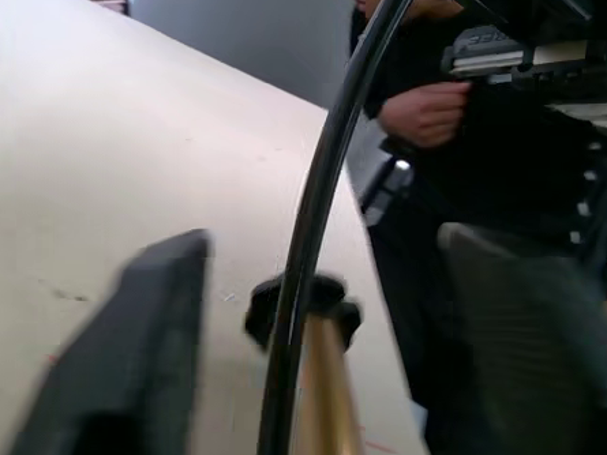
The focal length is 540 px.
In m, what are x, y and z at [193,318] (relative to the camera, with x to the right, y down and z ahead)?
(-0.017, 0.014, 0.082)

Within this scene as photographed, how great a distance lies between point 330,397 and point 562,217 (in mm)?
821

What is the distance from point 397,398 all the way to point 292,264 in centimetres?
17.1

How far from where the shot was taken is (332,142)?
0.097 meters

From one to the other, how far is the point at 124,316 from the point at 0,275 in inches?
5.44

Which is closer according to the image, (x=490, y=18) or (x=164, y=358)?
(x=164, y=358)

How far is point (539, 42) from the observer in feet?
0.570

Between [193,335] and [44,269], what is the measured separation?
0.450 ft

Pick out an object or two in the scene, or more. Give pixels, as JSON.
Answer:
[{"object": "person", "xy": [442, 71]}]

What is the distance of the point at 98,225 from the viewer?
0.759 ft

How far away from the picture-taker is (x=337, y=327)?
0.165 metres

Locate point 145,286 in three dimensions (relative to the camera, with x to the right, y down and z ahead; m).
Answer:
(-0.021, 0.008, 0.073)

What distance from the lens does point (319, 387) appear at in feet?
0.516

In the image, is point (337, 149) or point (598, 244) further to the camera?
point (598, 244)

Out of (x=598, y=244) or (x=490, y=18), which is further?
(x=598, y=244)

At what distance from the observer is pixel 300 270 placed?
9.3cm

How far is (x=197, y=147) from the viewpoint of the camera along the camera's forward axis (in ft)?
1.173

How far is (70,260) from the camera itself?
204 mm
